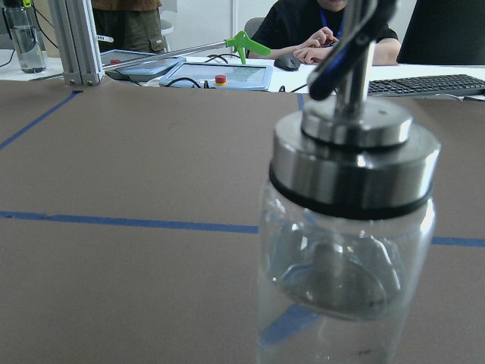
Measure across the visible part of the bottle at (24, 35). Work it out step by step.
True span ≈ 6.7 cm
Endpoints: (12, 38), (35, 33)
Span in pixels = sqrt((35 - 12)^2 + (38 - 33)^2) = 24 px
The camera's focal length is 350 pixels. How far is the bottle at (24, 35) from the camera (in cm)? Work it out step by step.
Depth = focal length * true span / span in pixels = 350 * 6.7 / 24 = 97.7 cm
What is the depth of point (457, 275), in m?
0.284
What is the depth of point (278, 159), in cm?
19.9
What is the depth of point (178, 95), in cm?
63.1
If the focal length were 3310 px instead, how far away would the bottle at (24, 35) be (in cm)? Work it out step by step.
Depth = focal length * true span / span in pixels = 3310 * 6.7 / 24 = 924.0 cm
